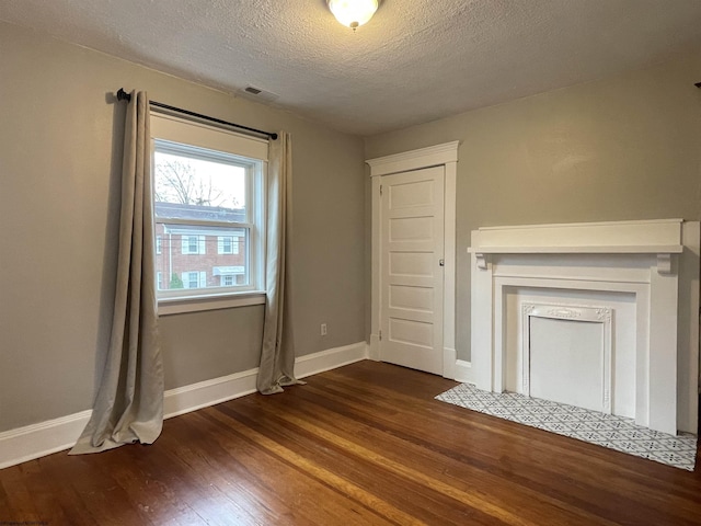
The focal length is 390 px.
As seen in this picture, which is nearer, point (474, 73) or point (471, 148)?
point (474, 73)

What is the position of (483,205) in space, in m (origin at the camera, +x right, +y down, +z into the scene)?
(1.14, -0.49, 3.33)

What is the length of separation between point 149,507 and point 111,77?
95.7 inches

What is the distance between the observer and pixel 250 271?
3.28 meters

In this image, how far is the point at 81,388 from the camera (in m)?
2.35

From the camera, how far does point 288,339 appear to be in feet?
10.8

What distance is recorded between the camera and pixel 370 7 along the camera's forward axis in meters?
1.86

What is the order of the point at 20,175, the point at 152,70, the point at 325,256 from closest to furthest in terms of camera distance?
the point at 20,175 → the point at 152,70 → the point at 325,256

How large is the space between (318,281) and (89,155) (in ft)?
6.69

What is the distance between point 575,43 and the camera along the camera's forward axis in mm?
2279

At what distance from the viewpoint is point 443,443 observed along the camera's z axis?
2.33m

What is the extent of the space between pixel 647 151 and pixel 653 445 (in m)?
1.83

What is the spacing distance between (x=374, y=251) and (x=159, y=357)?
7.52 ft

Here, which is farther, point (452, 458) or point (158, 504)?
point (452, 458)

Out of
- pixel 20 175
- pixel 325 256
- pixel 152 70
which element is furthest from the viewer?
pixel 325 256

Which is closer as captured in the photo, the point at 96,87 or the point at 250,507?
the point at 250,507

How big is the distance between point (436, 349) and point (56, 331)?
2922mm

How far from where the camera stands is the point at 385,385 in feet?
11.1

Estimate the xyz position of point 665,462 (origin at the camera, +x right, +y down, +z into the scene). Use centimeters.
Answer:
(168, 107, 208)

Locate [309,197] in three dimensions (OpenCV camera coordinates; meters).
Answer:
(-0.38, -0.60, 3.60)

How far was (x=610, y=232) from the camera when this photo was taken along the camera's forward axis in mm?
2684

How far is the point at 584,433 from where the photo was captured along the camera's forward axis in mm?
2418

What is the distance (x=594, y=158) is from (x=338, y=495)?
2733mm
